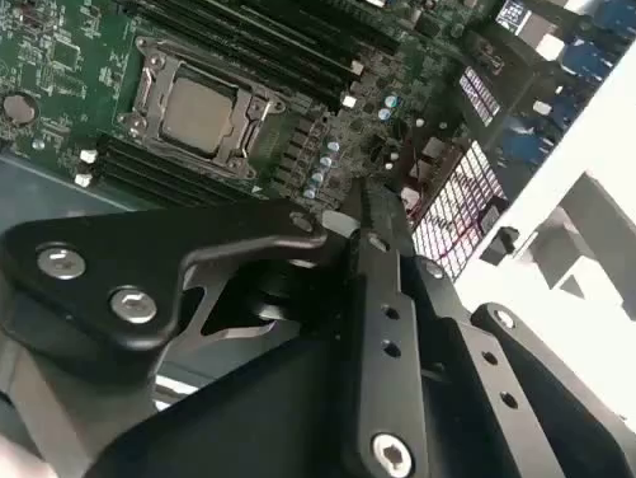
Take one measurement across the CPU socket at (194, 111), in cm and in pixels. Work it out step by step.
True size ≈ 7.9 cm
Edges: (174, 160), (218, 58)
Apparent size = √((218 − 174)² + (160 − 58)²) = 111 px
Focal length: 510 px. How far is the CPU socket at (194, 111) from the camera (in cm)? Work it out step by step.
Distance = focal length × true size / apparent size = 510 × 7.9 / 111 = 36.3 cm
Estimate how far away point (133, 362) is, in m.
0.070
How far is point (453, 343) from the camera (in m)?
0.100
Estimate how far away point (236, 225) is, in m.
0.104
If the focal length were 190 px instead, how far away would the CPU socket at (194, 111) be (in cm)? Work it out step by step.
Distance = focal length × true size / apparent size = 190 × 7.9 / 111 = 13.5 cm
